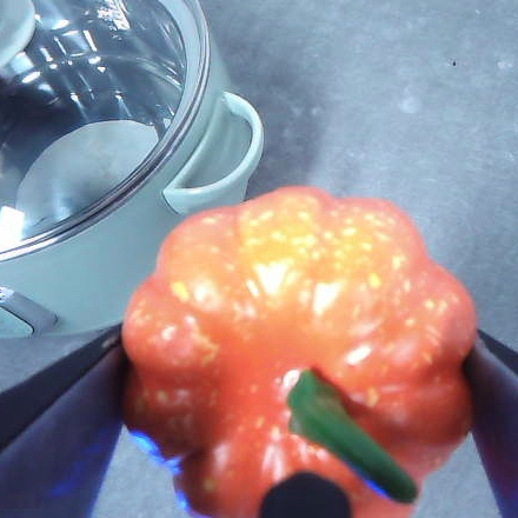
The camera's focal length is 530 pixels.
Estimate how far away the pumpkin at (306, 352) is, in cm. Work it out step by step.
Actual size ≈ 6.6 cm
Edges: (127, 352), (467, 352)
Size in the image = 467 - 127 = 340 px
Distance = focal length · actual size / size in the image = 530 · 6.6 / 340 = 10.3 cm
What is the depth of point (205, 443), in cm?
5.8
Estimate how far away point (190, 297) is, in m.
0.099
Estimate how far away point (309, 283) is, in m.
0.099
